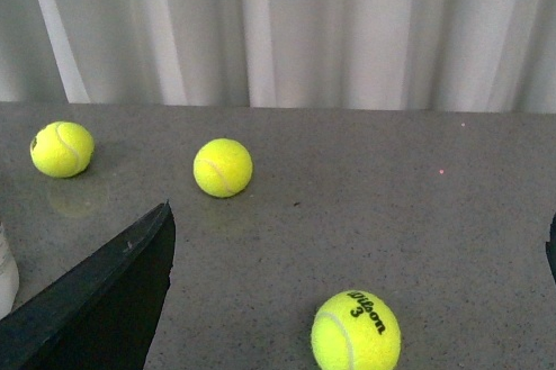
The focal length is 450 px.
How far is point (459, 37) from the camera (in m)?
0.673
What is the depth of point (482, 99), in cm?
70.8
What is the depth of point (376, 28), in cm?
65.1
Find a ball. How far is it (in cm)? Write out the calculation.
Pixel: (356, 330)
Endpoints: (311, 336), (400, 336)
Size in the image = 400 - 311 = 89 px
True size ≈ 6.4 cm
Distance from the camera = focal length × true size / size in the image = 450 × 6.4 / 89 = 32.4 cm
